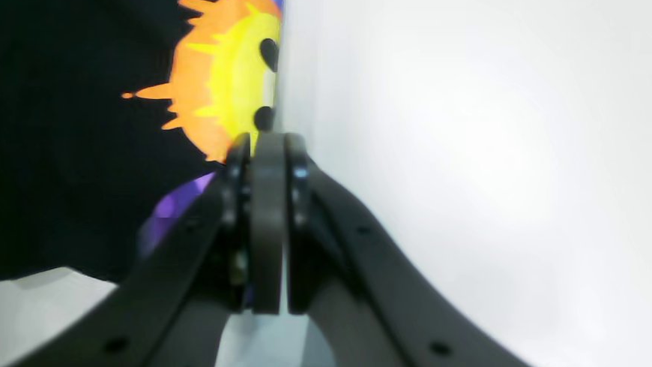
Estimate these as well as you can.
viewer distance to the surface at x=433, y=178: 19.3 centimetres.
spatial distance the surface at x=433, y=178 to the surface at x=360, y=31: 8.2 centimetres.
depth of the surface at x=360, y=31: 21.1 centimetres.
viewer distance to the surface at x=168, y=297: 6.4 centimetres.
the surface at x=331, y=39 depth from viewpoint: 21.6 centimetres.
distance camera to the surface at x=593, y=296: 17.0 centimetres.
